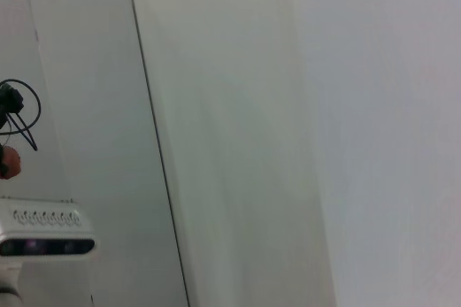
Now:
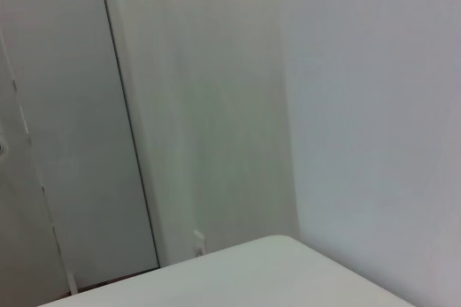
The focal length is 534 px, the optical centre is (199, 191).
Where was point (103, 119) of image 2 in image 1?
[150, 231]
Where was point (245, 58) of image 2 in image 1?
[284, 177]
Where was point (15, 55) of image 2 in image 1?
[74, 174]
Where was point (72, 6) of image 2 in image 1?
[126, 131]
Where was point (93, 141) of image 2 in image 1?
[140, 252]
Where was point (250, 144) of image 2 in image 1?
[291, 256]
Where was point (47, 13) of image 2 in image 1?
[104, 138]
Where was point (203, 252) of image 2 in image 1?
out of view
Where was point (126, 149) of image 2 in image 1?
[172, 259]
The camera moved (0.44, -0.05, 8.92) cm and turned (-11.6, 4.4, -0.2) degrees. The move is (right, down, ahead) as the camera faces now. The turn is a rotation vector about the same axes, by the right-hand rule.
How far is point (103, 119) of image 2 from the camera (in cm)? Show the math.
Match in image 1: (150, 231)
Lens distortion: small
With the camera's turn undone = (150, 231) rotated by (11.6, -4.4, 0.2) degrees = (108, 122)
Disparity in x = 108 - 103 = 5 px, too small to triangulate
Estimated depth ≈ 223.2 cm
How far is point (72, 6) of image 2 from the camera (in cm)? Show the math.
Match in image 1: (126, 131)
Lens distortion: small
With the camera's turn undone = (126, 131) rotated by (11.6, -4.4, 0.2) degrees = (80, 15)
Disparity in y = 15 - 6 = 9 px, too small to triangulate
Estimated depth ≈ 207.4 cm
